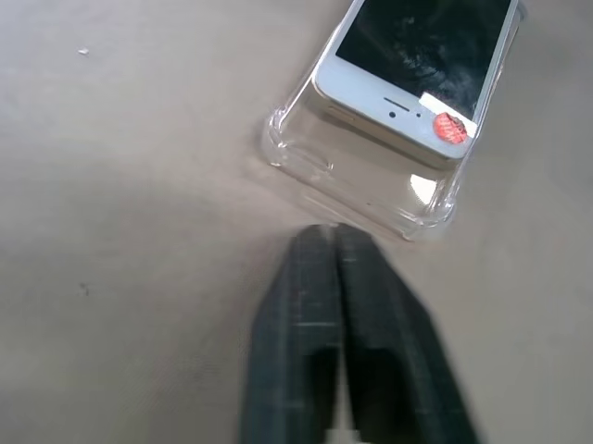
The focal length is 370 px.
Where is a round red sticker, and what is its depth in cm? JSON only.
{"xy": [449, 129], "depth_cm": 11.6}
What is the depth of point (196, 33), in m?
0.122
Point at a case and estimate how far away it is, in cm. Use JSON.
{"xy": [372, 187], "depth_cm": 11.5}
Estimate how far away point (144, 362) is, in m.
0.090
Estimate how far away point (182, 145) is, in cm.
11.0
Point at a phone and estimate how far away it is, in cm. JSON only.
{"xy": [406, 71], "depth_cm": 11.9}
